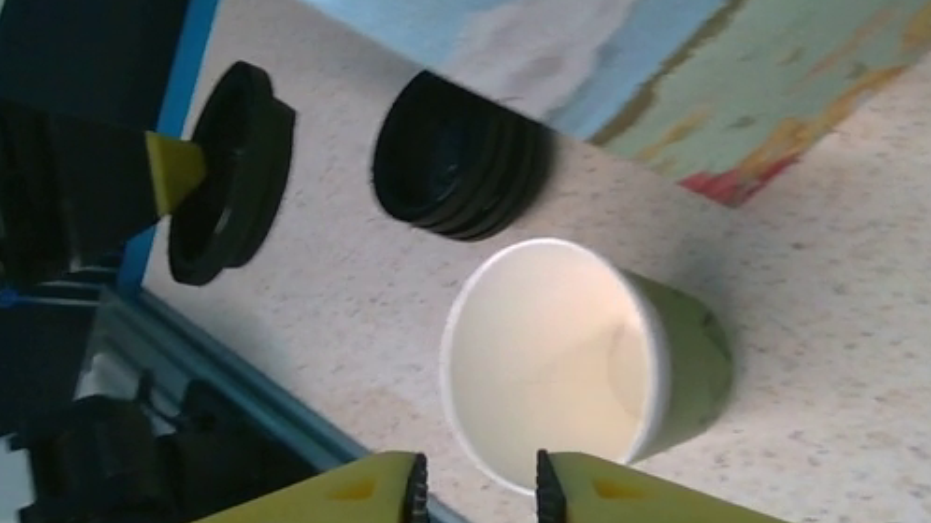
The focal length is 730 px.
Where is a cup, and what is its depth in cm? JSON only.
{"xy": [576, 355], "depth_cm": 33.2}
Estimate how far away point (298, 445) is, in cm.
49.4
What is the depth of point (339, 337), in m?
0.490
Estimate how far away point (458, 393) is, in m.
0.277
